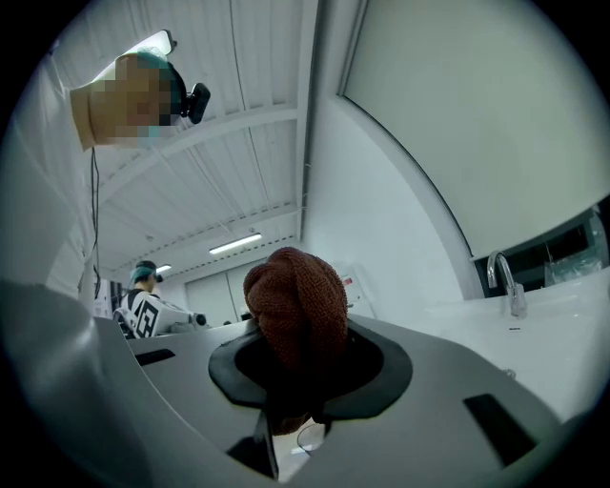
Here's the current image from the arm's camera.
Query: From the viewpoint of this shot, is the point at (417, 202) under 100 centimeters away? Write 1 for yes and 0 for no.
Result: 1
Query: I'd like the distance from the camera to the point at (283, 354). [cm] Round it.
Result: Approximately 7 centimeters.
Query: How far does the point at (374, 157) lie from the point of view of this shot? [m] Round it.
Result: Approximately 0.78 meters.
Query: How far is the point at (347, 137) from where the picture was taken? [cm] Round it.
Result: Approximately 95 centimeters.
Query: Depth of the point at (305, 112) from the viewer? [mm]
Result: Approximately 1157 millimeters.
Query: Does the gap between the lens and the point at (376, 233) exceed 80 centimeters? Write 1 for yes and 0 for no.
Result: 1
